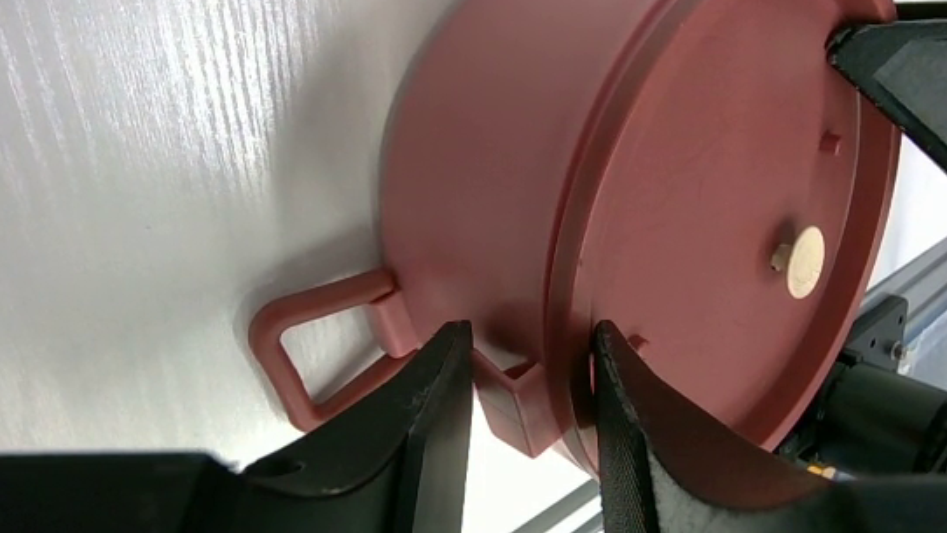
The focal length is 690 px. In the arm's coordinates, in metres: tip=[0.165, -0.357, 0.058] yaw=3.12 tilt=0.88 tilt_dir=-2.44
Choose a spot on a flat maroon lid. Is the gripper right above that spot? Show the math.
Flat maroon lid: at (724, 180)
Going straight down, the gripper lands at: (404, 278)
Offset right in the image ≈ 0.057 m
Offset up in the image ≈ 0.027 m
Image right, in the arm's axes = (cos(yaw), sin(yaw)) = (cos(3.12), sin(3.12)) = (-1.000, 0.022)
Image up, in the arm's axes = (-sin(yaw), cos(yaw)) = (-0.022, -1.000)
Move = offset right × image right + offset up × image up = 0.057 × (-1.000, 0.022) + 0.027 × (-0.022, -1.000) = (-0.058, -0.026) m
Target = tip + move = (0.165, -0.357) + (-0.058, -0.026) = (0.107, -0.383) m
Length of the move = √((-0.058)² + (-0.026)²) = 0.064 m
Lined up (within 0.02 m)? 0.064 ≥ 0.02, so no
